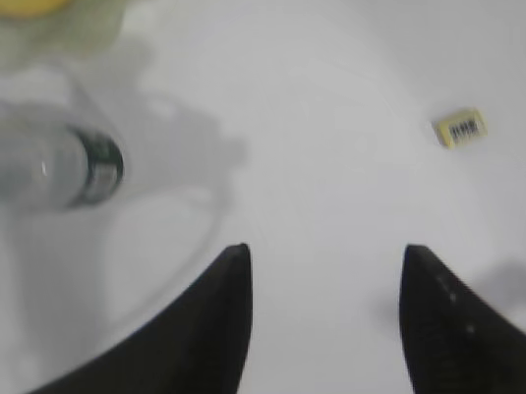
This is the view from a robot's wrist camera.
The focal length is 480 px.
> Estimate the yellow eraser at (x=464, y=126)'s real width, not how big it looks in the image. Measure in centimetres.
Roughly 2.3 centimetres.
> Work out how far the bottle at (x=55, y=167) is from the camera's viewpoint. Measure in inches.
The bottle at (x=55, y=167) sits about 10.7 inches away.
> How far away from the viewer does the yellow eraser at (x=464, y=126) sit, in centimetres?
The yellow eraser at (x=464, y=126) sits about 36.4 centimetres away.
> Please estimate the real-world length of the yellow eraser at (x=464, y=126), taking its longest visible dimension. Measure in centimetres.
It comes to about 3.4 centimetres.
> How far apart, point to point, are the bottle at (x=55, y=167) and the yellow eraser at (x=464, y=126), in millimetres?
I'd say 274 millimetres.
